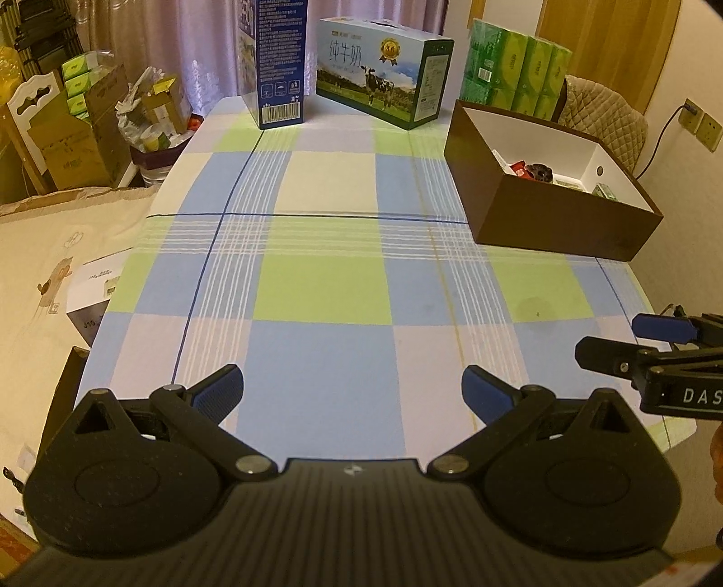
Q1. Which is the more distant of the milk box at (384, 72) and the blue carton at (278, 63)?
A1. the milk box

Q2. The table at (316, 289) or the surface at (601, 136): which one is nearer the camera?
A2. the table at (316, 289)

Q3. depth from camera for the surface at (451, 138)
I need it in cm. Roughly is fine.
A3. 54 cm

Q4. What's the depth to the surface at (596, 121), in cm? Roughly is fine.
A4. 68 cm

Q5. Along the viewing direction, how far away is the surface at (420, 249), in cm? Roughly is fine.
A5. 42 cm

